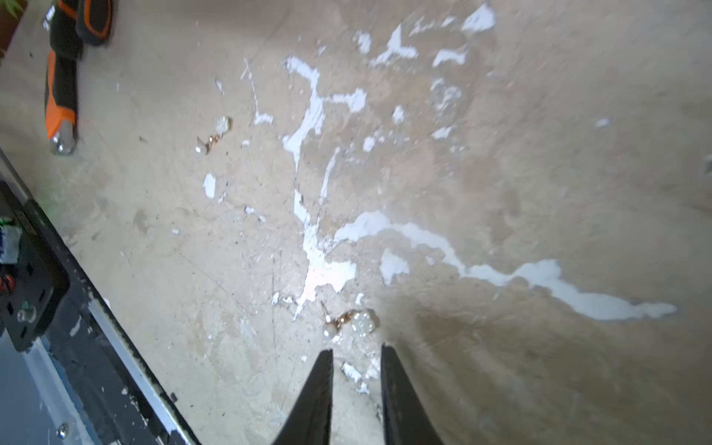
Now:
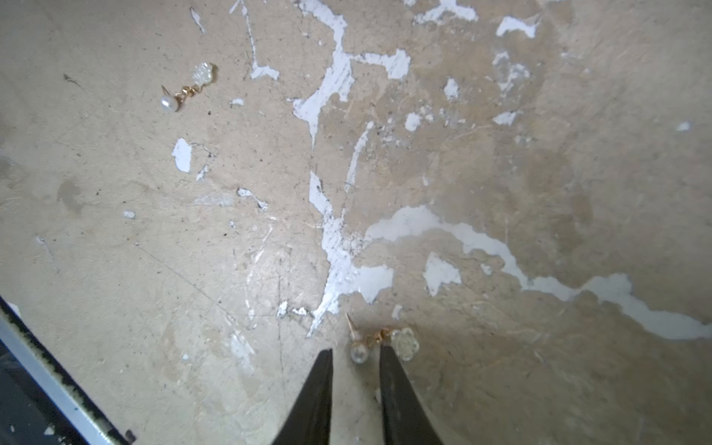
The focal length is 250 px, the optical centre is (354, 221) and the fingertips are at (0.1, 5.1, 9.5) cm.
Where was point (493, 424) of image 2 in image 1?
[440, 396]
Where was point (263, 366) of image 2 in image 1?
[262, 344]
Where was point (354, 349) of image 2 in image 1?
[326, 330]
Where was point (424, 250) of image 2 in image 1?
[379, 247]
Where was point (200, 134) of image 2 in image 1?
[221, 169]
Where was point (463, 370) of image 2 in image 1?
[413, 348]
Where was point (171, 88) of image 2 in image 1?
[202, 138]
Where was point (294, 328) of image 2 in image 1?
[284, 313]
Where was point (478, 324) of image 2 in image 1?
[424, 308]
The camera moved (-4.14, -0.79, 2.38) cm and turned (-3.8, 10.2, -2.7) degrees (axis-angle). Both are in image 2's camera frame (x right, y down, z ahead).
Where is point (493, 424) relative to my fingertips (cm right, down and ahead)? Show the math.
Same point in image 1: (440, 396)
Lens distortion: small
Corrected for the turn = (440, 396) rotated by (3.8, -10.2, 2.7) degrees = (383, 369)
Disparity in x = 383 - 493 = -110 px
Pixels from centre = 383 - 354 = 29 px
Depth = (focal length * move right - pixels from centre * move ahead) / disparity = (250 * (-4.14) - 29 * 2.38) / (-110) = (-1035 - 69.02) / (-110) = -1104.02 / (-110) = 10.0 cm
Right of the camera ≈ 5.5 cm
Down from the camera ≈ 7.5 cm
From the fingertips = (right, down, depth) - fingertips = (5.5, 7.5, 10.0) - (0.1, 5.1, 9.5) = (5.4, 2.4, 0.5) cm
Between the fingers? no
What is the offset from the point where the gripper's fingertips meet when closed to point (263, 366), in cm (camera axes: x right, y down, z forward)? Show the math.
Same point in image 1: (262, 344)
Lens distortion: small
Corrected for the turn = (262, 344) rotated by (3.8, -10.2, 2.7) degrees = (205, 328)
Disparity in x = 205 - 263 = -58 px
Pixels from centre = 205 - 354 = -149 px
Depth = (focal length * move right - pixels from centre * move ahead) / disparity = (250 * (-4.14) - (-149) * 2.38) / (-58) = (-1035 - (-354.62)) / (-58) = -680.38 / (-58) = 11.7 cm
Right of the camera ≈ -4.3 cm
Down from the camera ≈ 6.3 cm
From the fingertips = (right, down, depth) - fingertips = (-4.3, 6.3, 11.7) - (0.1, 5.1, 9.5) = (-4.4, 1.2, 2.2) cm
Between the fingers? no
